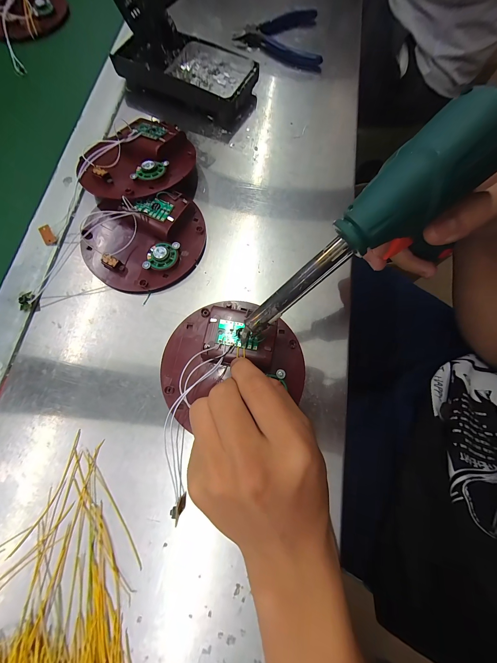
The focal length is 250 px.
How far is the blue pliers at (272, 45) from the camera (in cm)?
34.1
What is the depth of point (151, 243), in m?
0.229
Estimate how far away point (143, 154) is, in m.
0.244
